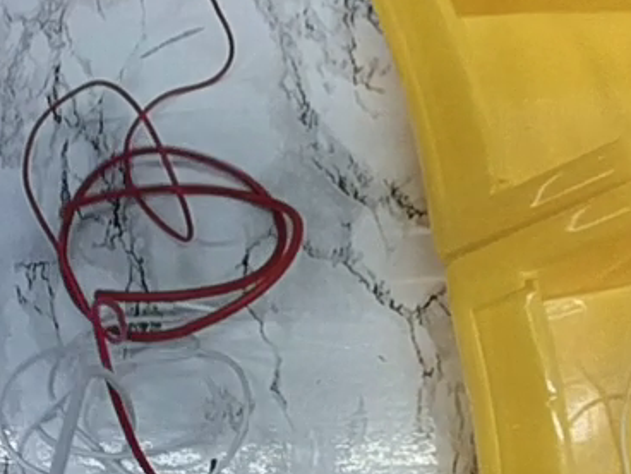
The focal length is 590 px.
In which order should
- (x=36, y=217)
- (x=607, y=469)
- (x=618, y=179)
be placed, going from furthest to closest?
1. (x=36, y=217)
2. (x=607, y=469)
3. (x=618, y=179)

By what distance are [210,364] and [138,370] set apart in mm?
25

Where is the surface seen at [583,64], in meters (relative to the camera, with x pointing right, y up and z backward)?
(0.115, 0.072, -0.227)

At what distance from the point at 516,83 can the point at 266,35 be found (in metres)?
0.103

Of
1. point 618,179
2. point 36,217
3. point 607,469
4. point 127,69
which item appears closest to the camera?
point 618,179

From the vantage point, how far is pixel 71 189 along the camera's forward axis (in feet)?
0.687

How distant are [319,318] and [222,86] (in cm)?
9.8

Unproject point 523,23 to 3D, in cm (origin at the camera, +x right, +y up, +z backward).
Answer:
(9.1, 9.0, -23.3)

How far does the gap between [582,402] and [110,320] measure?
164mm

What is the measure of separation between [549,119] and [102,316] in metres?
0.182

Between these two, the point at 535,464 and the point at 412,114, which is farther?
the point at 412,114

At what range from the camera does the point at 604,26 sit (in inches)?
9.20

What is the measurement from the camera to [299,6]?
239mm

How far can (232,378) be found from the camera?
18.7 cm

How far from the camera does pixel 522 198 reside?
151mm

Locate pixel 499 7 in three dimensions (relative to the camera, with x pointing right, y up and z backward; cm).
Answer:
(7.9, 9.5, -22.9)

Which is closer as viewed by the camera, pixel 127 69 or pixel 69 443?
pixel 69 443

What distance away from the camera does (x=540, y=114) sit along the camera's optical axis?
8.58 inches

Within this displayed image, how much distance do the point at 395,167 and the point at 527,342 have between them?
8.8 centimetres

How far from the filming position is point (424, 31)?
7.37 inches

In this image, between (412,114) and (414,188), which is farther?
(414,188)

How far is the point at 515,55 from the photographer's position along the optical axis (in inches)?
8.95

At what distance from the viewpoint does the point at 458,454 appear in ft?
0.590
